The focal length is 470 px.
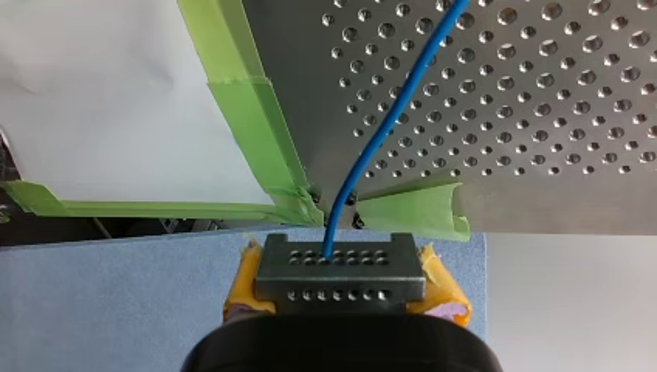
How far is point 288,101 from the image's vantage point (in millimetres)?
306

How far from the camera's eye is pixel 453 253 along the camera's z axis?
0.416 meters

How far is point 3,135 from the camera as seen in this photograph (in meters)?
0.420

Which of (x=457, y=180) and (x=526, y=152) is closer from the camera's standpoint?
(x=526, y=152)

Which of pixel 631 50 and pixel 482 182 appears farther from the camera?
pixel 482 182

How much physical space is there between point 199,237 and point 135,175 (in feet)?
0.261

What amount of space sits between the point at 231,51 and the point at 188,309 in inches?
12.16

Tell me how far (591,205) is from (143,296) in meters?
0.424

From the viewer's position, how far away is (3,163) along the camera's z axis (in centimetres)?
43.2

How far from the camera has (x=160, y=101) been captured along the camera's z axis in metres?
0.334

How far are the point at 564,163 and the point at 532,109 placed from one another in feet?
0.165

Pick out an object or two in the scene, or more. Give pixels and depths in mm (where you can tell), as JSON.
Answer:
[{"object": "blue cable", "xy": [389, 121]}, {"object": "perforated table", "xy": [544, 117], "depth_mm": 274}]

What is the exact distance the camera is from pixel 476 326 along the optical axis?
492mm

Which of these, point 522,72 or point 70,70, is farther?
point 70,70

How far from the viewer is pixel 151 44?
0.969 ft

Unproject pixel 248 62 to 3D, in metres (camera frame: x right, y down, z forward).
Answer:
(-0.051, -0.084, 0.289)

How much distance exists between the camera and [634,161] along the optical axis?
0.936ft

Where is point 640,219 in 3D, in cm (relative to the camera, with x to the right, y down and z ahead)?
(21.3, 1.4, 32.2)
